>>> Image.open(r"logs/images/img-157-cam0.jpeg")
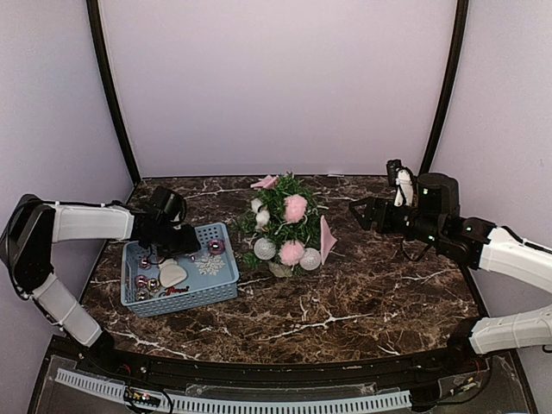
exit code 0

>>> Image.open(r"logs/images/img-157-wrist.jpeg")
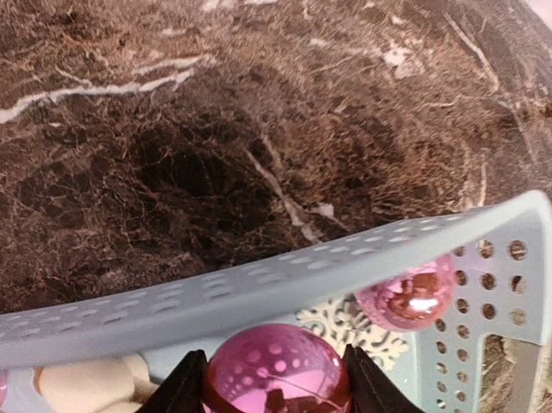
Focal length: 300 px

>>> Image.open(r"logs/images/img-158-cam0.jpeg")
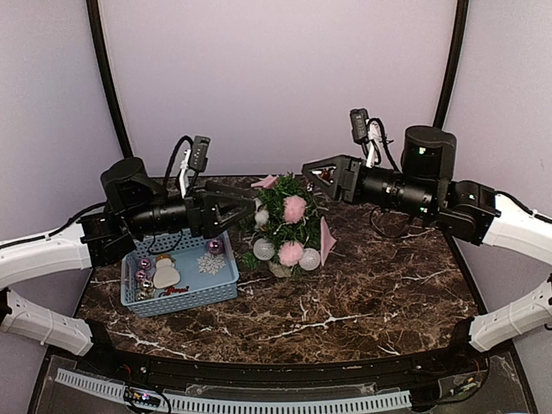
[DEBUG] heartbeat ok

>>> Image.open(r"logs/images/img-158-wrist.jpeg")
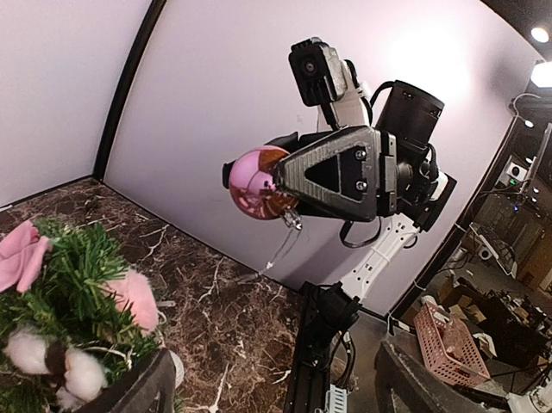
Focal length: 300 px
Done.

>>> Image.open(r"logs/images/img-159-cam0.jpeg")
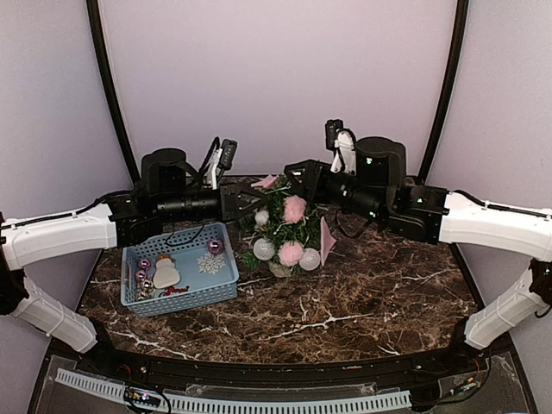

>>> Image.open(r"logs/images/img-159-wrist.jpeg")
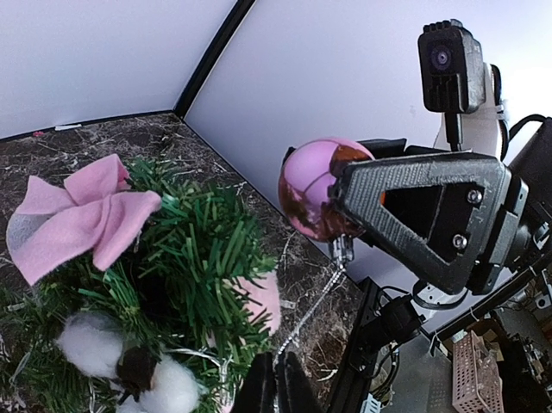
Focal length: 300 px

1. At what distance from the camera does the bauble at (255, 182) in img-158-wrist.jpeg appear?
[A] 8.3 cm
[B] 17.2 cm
[B] 17.2 cm
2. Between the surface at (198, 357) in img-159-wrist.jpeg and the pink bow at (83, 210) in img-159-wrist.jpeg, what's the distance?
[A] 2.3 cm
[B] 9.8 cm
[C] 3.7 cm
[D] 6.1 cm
[B] 9.8 cm
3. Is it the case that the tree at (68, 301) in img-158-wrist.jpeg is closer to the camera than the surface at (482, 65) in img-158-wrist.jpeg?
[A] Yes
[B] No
[A] Yes
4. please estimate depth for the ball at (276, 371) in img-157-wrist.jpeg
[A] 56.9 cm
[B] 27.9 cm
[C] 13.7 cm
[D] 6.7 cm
[D] 6.7 cm
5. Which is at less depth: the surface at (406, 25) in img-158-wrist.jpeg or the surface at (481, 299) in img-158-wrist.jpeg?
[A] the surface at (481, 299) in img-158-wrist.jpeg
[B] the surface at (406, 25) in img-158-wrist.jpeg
[B] the surface at (406, 25) in img-158-wrist.jpeg
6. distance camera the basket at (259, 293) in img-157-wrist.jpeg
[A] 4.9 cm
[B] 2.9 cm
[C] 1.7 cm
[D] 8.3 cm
[A] 4.9 cm
